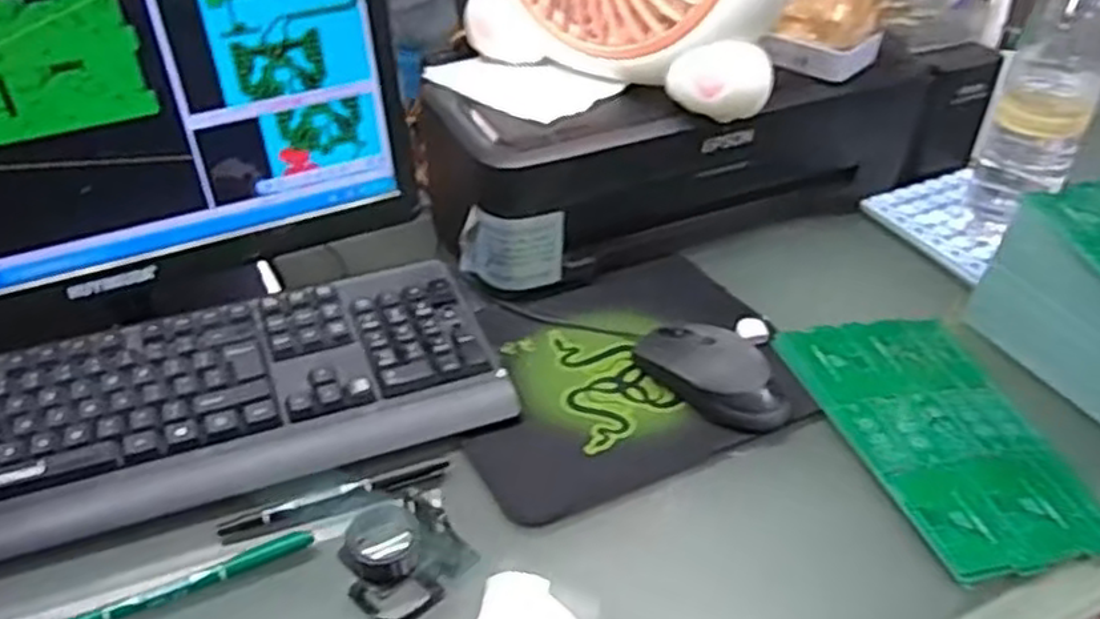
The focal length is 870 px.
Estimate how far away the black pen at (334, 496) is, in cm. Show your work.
Edge pixels: (216, 529), (450, 464)
Real size across the line of sight: about 14.7 cm
Size in pixels = sqrt((450 - 216)^2 + (529 - 464)^2) = 243 px
Depth = focal length * real size / size in pixels = 870 * 14.7 / 243 = 52.6 cm
